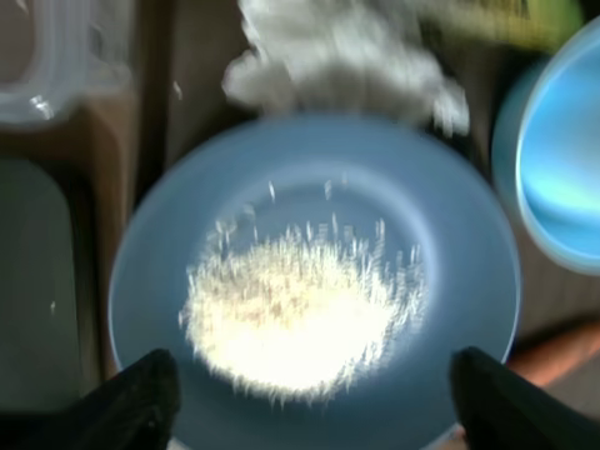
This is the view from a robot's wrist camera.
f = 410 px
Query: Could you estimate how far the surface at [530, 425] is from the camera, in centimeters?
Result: 6.3 cm
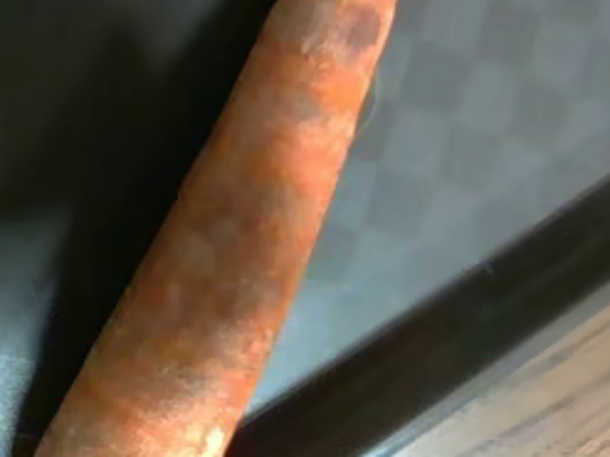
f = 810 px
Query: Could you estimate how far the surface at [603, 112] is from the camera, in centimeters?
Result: 17.5 cm
